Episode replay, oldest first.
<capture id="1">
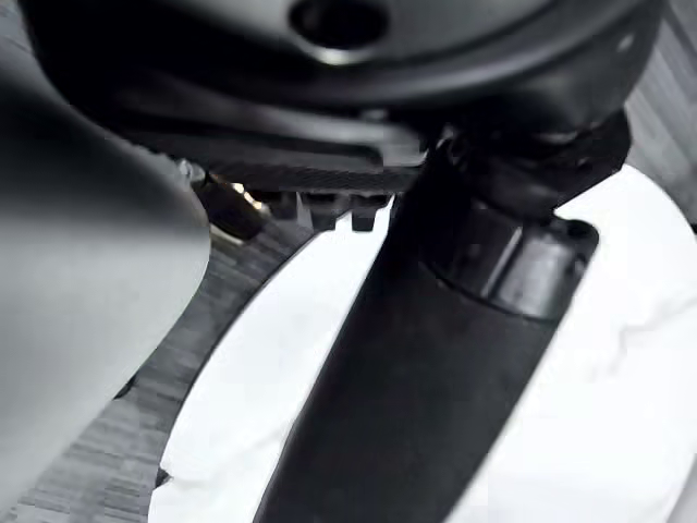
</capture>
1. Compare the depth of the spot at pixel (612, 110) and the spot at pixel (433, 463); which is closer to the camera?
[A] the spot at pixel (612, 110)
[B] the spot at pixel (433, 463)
A
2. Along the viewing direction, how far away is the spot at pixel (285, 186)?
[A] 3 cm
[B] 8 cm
B
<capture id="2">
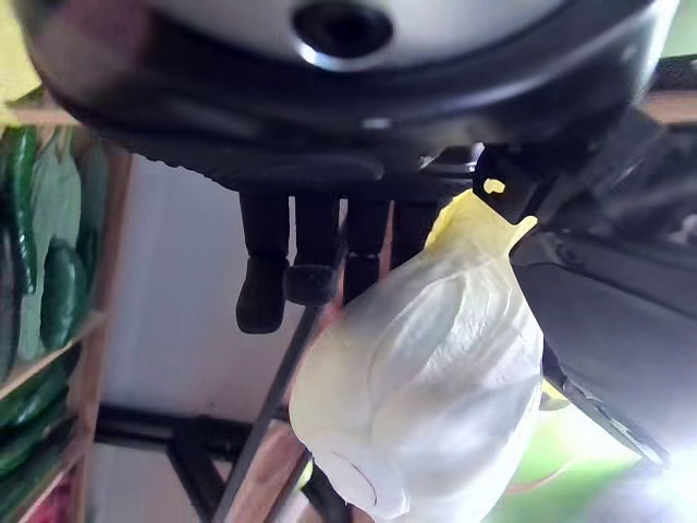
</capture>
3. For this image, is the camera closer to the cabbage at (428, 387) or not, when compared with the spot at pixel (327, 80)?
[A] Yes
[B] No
B
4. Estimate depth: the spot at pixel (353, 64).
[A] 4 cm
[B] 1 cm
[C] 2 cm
A
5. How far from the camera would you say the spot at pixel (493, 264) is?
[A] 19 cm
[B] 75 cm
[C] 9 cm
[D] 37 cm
C
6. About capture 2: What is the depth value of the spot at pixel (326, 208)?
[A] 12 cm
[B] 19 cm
A
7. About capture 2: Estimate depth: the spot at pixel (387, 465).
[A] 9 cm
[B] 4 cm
A
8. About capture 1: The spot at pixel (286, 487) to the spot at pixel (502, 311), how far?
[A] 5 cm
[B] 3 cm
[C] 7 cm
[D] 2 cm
C
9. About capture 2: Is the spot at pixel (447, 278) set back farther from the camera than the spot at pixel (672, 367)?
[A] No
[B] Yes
B
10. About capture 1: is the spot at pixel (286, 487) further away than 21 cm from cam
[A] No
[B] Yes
A
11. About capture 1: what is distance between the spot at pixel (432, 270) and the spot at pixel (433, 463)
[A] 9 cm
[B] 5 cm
B
